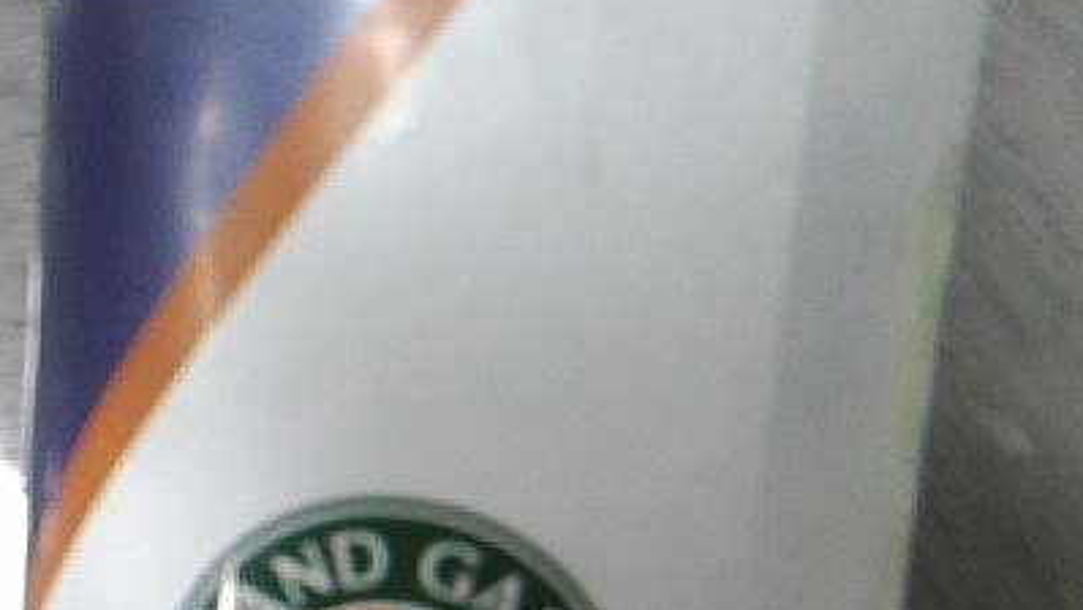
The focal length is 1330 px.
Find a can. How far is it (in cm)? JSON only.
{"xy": [510, 99], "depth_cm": 6.9}
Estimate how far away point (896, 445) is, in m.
0.084
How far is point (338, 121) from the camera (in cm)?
6.9
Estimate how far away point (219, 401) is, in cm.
7.2
